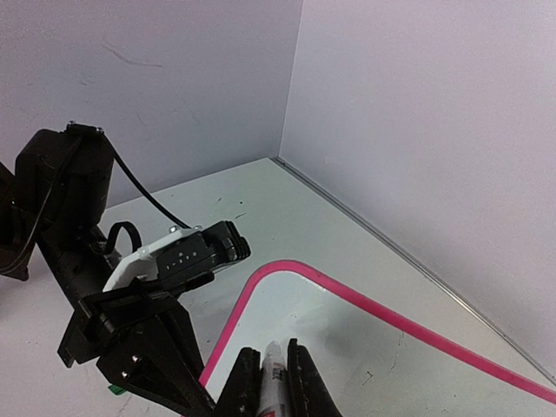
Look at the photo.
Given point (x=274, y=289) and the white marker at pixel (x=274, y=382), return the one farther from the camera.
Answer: Point (x=274, y=289)
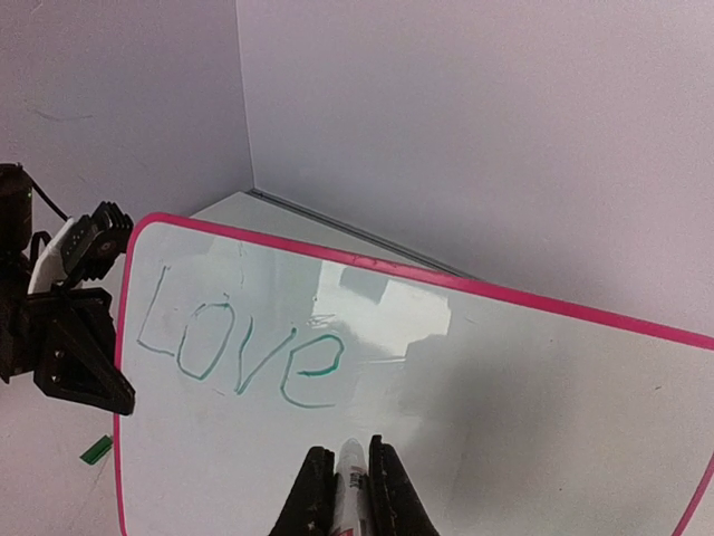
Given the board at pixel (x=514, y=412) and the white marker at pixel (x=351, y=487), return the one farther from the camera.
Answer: The board
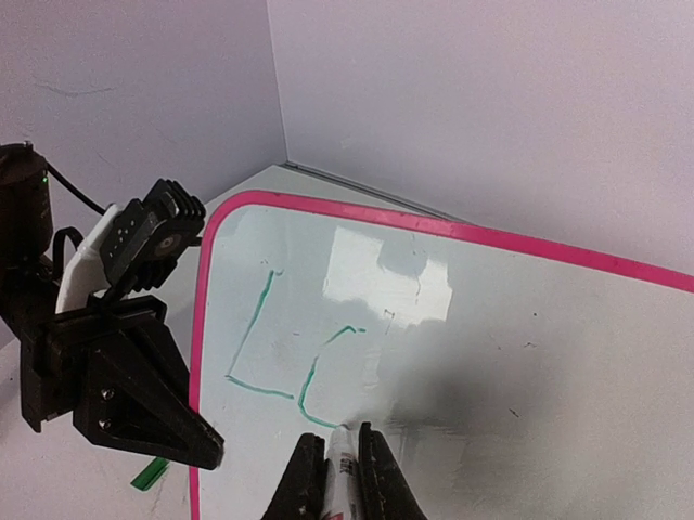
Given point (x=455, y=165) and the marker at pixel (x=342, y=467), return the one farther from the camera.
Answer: Point (x=455, y=165)
